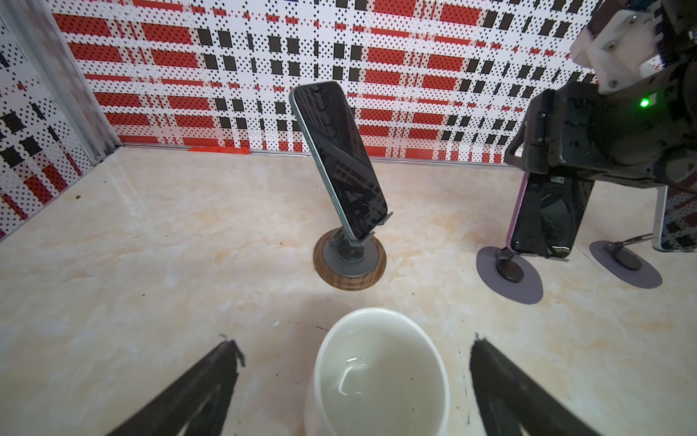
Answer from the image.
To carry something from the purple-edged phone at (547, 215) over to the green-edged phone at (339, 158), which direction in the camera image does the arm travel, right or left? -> left
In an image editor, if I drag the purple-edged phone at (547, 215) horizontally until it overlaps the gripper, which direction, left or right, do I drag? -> left
